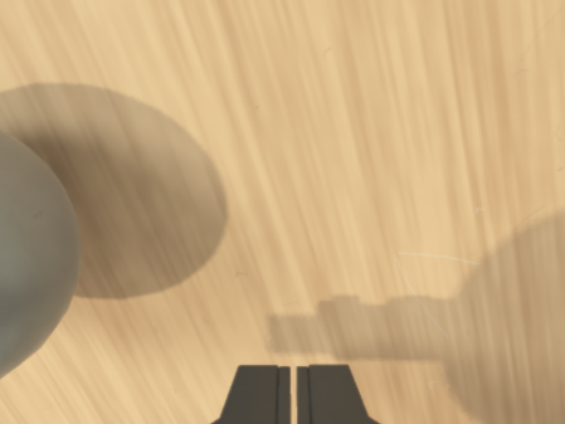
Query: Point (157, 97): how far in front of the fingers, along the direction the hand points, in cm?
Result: 2.1 centimetres
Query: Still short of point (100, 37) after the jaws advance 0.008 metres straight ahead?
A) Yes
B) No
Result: A) Yes
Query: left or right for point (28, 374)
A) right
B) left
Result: B) left
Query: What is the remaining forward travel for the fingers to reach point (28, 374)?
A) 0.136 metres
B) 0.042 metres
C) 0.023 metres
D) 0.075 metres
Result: C) 0.023 metres
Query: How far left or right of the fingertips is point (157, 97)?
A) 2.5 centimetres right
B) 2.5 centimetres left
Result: B) 2.5 centimetres left
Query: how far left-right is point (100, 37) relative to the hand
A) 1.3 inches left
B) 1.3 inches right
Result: A) 1.3 inches left
